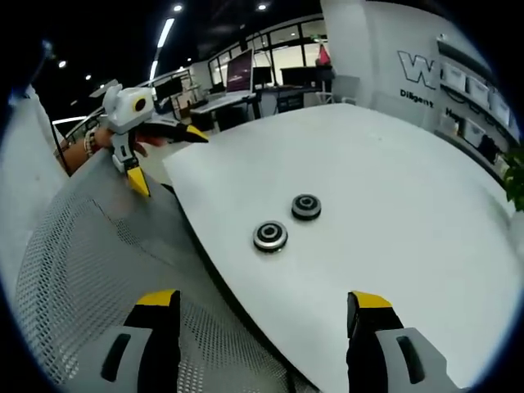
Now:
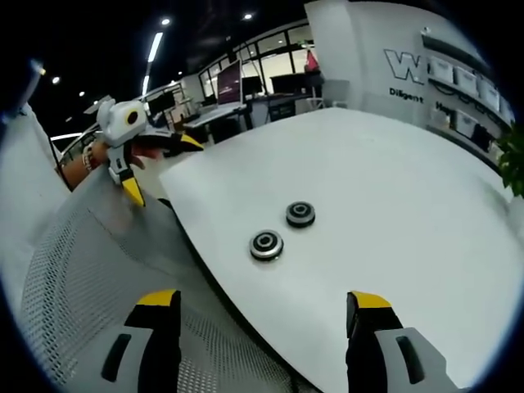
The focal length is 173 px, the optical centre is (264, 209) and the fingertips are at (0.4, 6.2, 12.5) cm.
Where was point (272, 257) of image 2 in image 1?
[275, 249]
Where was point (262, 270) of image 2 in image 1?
[264, 262]
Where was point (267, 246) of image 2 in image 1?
[271, 237]
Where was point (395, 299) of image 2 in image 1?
[396, 299]
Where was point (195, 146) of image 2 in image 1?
[200, 137]
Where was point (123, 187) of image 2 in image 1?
[127, 175]
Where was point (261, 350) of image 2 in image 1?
[259, 343]
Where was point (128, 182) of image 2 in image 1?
[133, 172]
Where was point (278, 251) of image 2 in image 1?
[282, 243]
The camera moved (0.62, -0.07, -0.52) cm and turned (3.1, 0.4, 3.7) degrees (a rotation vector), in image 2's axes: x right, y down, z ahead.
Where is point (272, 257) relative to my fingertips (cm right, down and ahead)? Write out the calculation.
Same point in image 1: (275, 249)
Lens distortion: small
Corrected for the turn = (275, 249) rotated by (-3.1, -0.4, -3.7) degrees = (277, 258)
Parallax in x = 277 − 272 = 5 px, too small to triangulate
Depth ≈ 20.7 cm
Right of the camera ≈ 1.0 cm
Down from the camera ≈ 5.9 cm
From the fingertips = (right, down, depth) − fingertips = (1.0, 5.9, 20.7) − (0.4, 6.2, 12.5) = (0.6, -0.3, 8.2) cm
Between the fingers? no
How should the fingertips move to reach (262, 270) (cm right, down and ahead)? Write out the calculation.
Same point in image 1: (264, 262)
Lens distortion: small
Corrected for the turn = (264, 262) rotated by (-3.1, -0.4, -3.7) degrees = (267, 272)
Parallax in x = 267 − 262 = 5 px, too small to triangulate
Depth ≈ 20.2 cm
Right of the camera ≈ -0.2 cm
Down from the camera ≈ 7.5 cm
From the fingertips = (right, down, depth) − fingertips = (-0.2, 7.5, 20.2) − (0.4, 6.2, 12.5) = (-0.6, 1.3, 7.7) cm
Between the fingers? no
